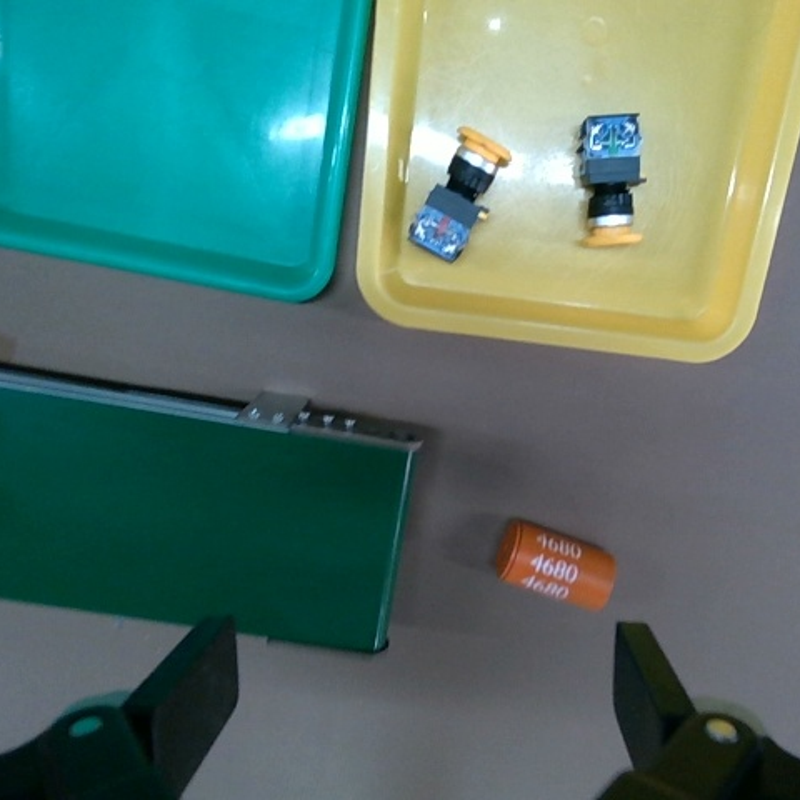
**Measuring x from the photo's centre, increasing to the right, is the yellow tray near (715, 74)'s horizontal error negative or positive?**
positive

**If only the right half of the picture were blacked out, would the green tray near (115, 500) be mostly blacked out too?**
no

